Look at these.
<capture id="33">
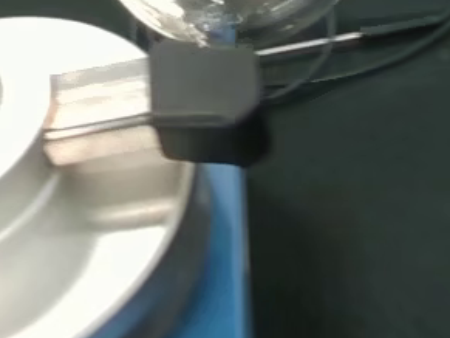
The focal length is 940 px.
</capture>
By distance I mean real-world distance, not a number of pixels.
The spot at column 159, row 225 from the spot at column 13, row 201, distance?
1.6 inches
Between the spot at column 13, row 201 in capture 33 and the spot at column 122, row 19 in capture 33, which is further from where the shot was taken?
the spot at column 122, row 19 in capture 33
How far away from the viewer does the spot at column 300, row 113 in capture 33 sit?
15.6 inches
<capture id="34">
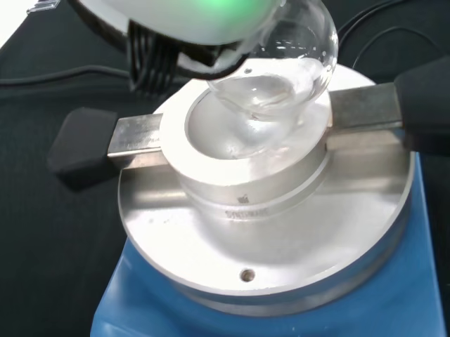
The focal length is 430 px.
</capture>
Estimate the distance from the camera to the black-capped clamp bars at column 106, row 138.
8.3 inches
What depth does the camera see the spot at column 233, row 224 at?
7.5 inches
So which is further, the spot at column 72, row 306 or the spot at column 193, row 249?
the spot at column 72, row 306
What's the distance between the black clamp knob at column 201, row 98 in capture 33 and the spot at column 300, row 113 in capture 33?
6.3 inches
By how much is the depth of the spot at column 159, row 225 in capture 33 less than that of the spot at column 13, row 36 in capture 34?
11.2 inches
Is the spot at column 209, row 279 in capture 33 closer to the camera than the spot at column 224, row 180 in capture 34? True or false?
false
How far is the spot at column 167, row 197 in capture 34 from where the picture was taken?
8.2 inches
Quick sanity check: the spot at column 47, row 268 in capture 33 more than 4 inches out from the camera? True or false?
true
